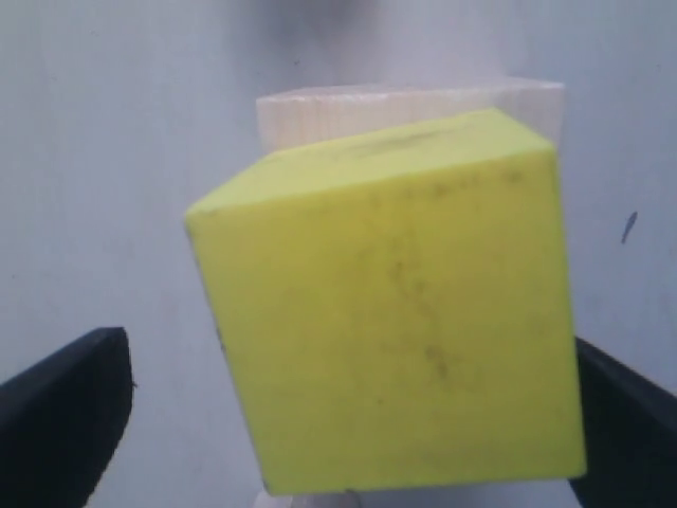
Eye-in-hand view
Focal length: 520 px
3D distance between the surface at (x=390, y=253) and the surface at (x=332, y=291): 0.5 in
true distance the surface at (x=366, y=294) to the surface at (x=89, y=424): 2.4 in
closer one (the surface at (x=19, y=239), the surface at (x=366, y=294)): The surface at (x=366, y=294)
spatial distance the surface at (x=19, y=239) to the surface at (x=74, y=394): 7.4 in
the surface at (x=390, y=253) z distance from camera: 3.2 in
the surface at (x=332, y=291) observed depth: 3.3 in
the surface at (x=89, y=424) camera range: 4.0 in
